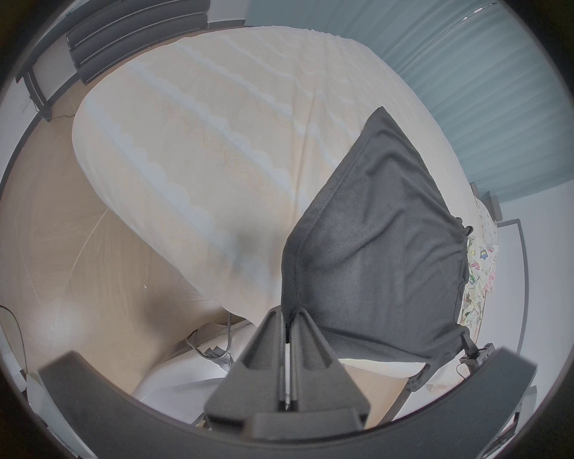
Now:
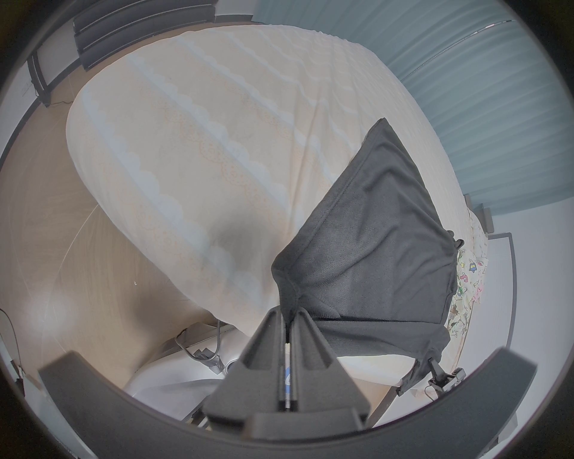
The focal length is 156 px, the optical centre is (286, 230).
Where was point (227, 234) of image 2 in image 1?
[233, 218]
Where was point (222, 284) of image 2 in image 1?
[229, 269]
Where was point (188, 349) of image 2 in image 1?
[199, 348]
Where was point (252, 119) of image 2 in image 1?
[252, 112]
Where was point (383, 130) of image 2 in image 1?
[382, 118]
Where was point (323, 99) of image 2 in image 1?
[320, 91]
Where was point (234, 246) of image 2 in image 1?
[240, 229]
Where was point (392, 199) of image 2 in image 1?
[396, 183]
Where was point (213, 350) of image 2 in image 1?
[224, 348]
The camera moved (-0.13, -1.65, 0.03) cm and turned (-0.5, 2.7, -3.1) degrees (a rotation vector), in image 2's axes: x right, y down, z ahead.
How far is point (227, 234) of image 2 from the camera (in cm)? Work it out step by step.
Match in image 1: (233, 218)
Lens distortion: small
With the camera's turn undone = (233, 218) rotated by (0.5, -2.7, 3.1) degrees = (225, 213)
Shift in y = 213 - 234 = -21 px
Pixels from centre = 213 - 230 = -17 px
Depth = (focal length × move down - pixels from centre × move ahead) / shift = (156 × (-1.65) - (-17) × 0.03) / (-21) = (-257.4 - (-0.51)) / (-21) = -256.89 / (-21) = 12.2 cm
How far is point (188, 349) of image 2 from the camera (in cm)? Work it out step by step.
Match in image 1: (199, 348)
Lens distortion: too large to triangulate
Depth by eye ≈ 24.1 cm
